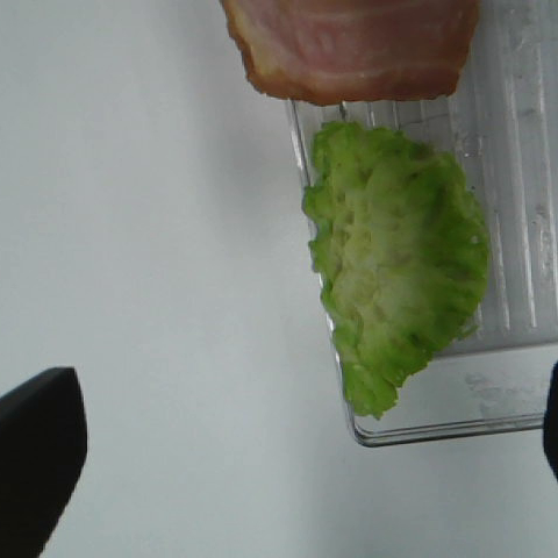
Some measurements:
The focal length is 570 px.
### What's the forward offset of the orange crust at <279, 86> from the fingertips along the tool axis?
Approximately 7.2 cm.

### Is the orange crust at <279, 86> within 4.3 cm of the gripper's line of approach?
No.

